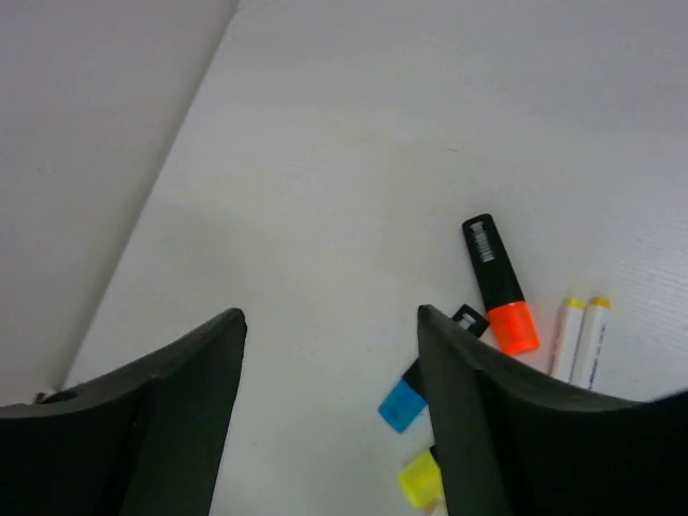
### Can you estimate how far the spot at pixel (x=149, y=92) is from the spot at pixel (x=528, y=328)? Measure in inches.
21.2

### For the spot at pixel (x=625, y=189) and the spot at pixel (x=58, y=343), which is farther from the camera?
spot at pixel (x=58, y=343)

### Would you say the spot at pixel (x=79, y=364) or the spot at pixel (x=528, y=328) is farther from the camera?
spot at pixel (x=79, y=364)

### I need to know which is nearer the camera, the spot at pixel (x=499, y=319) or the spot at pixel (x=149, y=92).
spot at pixel (x=499, y=319)

